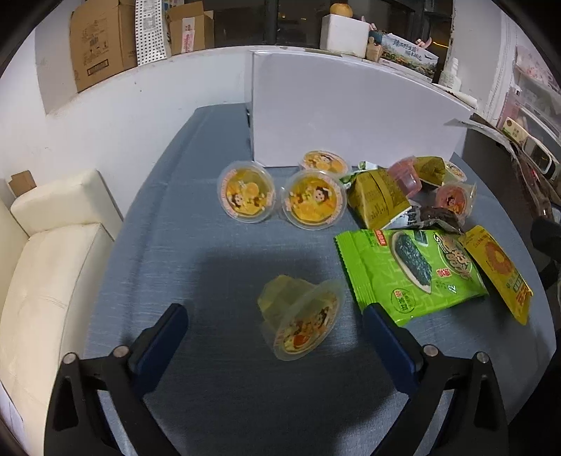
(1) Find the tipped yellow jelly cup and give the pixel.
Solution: 301,319
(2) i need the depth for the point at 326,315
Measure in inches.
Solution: 4.1
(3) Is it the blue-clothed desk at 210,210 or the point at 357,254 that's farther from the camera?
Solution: blue-clothed desk at 210,210
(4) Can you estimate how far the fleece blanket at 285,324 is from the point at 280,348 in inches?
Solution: fleece blanket not found
